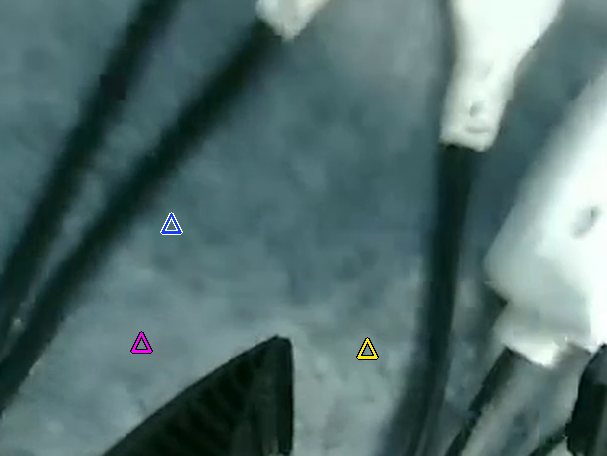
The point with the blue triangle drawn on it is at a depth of 14.6cm.
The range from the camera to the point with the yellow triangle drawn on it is 14.4cm.
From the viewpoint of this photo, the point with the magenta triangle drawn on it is 14.7cm away.
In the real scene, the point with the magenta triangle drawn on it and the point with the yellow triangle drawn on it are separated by 4.5cm, point to point.
